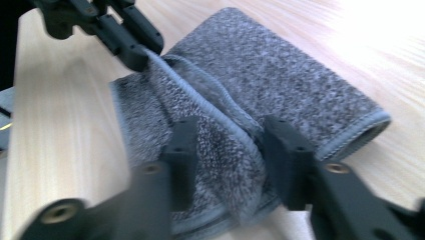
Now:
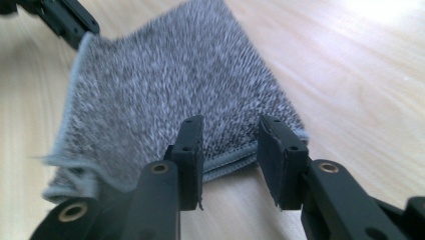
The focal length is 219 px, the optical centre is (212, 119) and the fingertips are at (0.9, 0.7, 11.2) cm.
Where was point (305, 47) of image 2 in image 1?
[320, 53]
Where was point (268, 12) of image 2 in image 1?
[283, 20]
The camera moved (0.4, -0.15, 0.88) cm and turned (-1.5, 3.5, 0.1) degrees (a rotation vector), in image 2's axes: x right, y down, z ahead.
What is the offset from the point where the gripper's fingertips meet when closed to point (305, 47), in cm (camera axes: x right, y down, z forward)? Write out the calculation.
In image 1: (320, 53)
Lens distortion: small
Corrected for the turn = (320, 53) rotated by (1.5, -3.5, -0.1) degrees = (305, 48)
Parallax in y = 48 - 47 = 1 px, too small to triangulate
Estimated depth ≈ 17.4 cm
Right of the camera = (x - centre x) * depth / focal length = (305 - 212) * 17.4 / 219 = 7.4 cm
Down from the camera = (y - centre y) * depth / focal length = (47 - 119) * 17.4 / 219 = -5.7 cm
Offset = (right, down, depth) - fingertips = (7.4, -5.7, 17.4) - (0.9, 0.7, 11.2) = (6.5, -6.4, 6.2) cm
Between the fingers? no
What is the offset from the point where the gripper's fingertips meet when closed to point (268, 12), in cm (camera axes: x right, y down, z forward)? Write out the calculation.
In image 1: (283, 20)
Lens distortion: small
Corrected for the turn = (283, 20) rotated by (1.5, -3.5, -0.1) degrees = (269, 15)
Parallax in y = 15 - 12 = 3 px, too small to triangulate
Estimated depth ≈ 21.1 cm
Right of the camera ≈ 5.4 cm
Down from the camera ≈ -10.5 cm
Offset = (right, down, depth) - fingertips = (5.4, -10.5, 21.1) - (0.9, 0.7, 11.2) = (4.5, -11.2, 9.9) cm
Between the fingers? no
